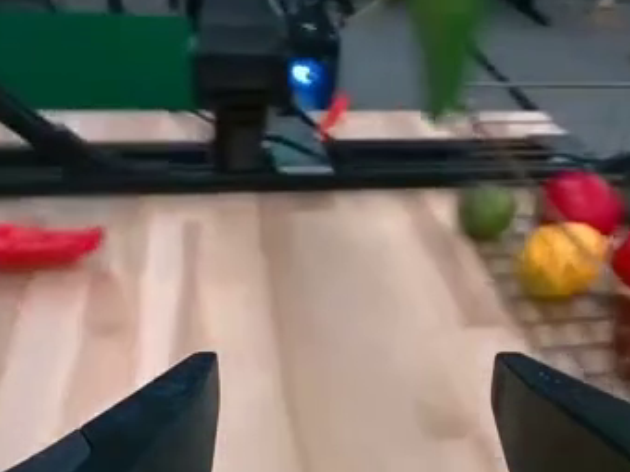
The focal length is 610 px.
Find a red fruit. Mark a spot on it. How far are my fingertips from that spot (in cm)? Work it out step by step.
Where the fingertips would meet: pixel (373, 385), depth ≈ 10.9 cm
Red fruit: pixel (582, 197), depth ≈ 49.8 cm
Forward = object depth − fingertip depth = 49.8 − 10.9 = 38.9 cm
Right of the fingertips ≈ 21.1 cm
Down from the fingertips ≈ -8.9 cm
Total distance = √(forward² + right² + down²) = √(38.9² + 21.1² + (-8.9)²) = 45.1 cm
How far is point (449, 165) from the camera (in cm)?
62.7
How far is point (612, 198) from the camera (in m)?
0.505
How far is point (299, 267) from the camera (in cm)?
50.0
